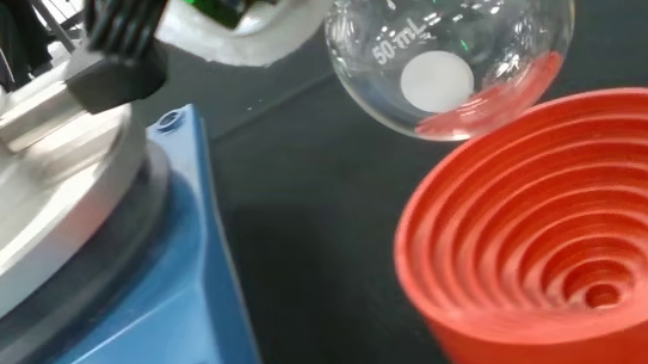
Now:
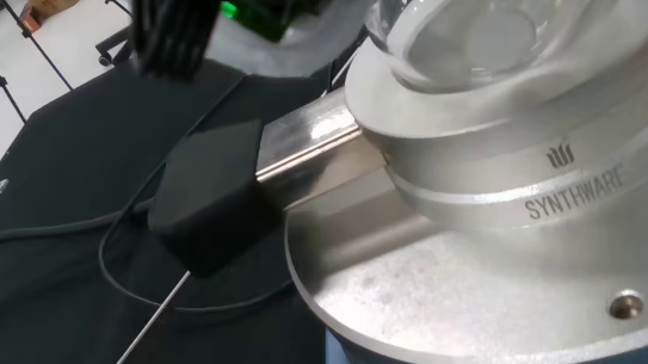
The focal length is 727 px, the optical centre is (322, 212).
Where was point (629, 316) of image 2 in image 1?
out of view
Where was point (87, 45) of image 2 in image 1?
out of view
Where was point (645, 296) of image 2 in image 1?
out of view
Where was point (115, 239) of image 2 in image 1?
out of view
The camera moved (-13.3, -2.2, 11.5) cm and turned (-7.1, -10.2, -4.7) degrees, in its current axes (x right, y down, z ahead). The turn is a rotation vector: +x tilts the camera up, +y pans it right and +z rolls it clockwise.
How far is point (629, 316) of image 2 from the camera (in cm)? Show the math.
Match in image 1: out of view, so can't triangulate
Depth by eye ≈ 12.6 cm
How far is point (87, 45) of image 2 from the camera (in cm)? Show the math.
Match in image 1: out of view, so can't triangulate
Depth by eye ≈ 403.5 cm
